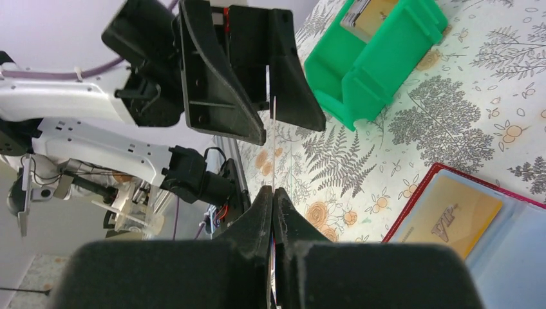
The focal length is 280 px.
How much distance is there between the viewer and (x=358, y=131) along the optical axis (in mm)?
379

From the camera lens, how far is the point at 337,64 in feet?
1.348

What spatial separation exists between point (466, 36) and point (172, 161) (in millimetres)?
464

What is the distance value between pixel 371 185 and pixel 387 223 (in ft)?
0.168

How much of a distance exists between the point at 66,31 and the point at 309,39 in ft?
1.762

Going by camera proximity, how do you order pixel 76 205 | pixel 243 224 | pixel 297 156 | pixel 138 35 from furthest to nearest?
pixel 76 205, pixel 297 156, pixel 138 35, pixel 243 224

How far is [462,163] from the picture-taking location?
0.257 m

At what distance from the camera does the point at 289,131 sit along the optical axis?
0.522m

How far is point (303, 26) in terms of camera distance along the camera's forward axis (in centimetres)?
66.4

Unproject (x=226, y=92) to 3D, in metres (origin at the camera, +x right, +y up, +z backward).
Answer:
(-0.036, 0.049, -0.209)

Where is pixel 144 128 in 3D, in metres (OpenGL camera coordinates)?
(-0.367, 0.082, -0.777)

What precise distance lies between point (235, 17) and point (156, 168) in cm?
32.3

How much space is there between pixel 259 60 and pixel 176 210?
0.708m

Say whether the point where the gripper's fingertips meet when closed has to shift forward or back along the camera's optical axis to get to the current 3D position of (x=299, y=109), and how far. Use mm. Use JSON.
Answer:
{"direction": "forward", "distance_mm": 91}

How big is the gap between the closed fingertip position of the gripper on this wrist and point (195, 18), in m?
0.144

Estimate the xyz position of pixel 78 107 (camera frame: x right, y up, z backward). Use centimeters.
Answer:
(-25.2, 6.4, -35.1)

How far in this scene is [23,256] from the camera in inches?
73.92

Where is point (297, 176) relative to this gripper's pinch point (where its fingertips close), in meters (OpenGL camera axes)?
(0.036, -0.011, -0.295)

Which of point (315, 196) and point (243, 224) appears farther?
point (315, 196)

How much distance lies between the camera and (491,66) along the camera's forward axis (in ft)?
0.893

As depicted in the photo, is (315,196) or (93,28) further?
(93,28)

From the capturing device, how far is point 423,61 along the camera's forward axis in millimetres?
341

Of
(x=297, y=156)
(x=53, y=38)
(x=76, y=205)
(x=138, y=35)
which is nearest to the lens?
(x=138, y=35)

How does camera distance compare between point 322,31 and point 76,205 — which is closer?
point 322,31

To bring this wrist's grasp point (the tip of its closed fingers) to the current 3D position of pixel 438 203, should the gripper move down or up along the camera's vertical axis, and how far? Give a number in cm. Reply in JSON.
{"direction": "down", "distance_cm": 2.3}

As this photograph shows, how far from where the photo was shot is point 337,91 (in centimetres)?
41.8

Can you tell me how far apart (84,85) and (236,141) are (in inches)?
15.06
